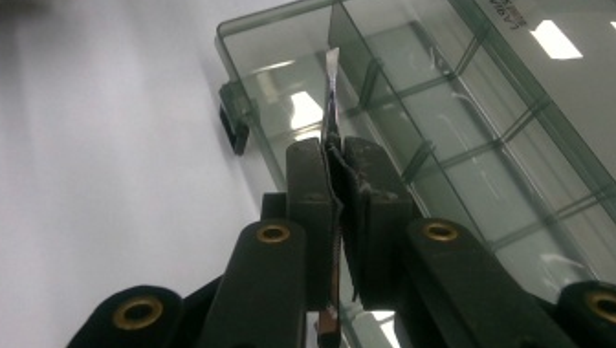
The range from the camera to the thin divider strip at (341, 37) is twenty-two centimetres.
Of point (572, 140) and point (365, 101), the camera is farther from point (365, 101).
The 3D distance between the thin divider strip at (341, 37) and point (6, 288) comes to twenty-one centimetres.
The distance between the lens and point (118, 222) is twenty centimetres.
Point (6, 288) sits eighteen centimetres from the camera.
In this image, the depth of point (30, 271) is roughly nineteen centimetres.
As the crow flies, point (118, 222) to point (239, 48) is eleven centimetres.
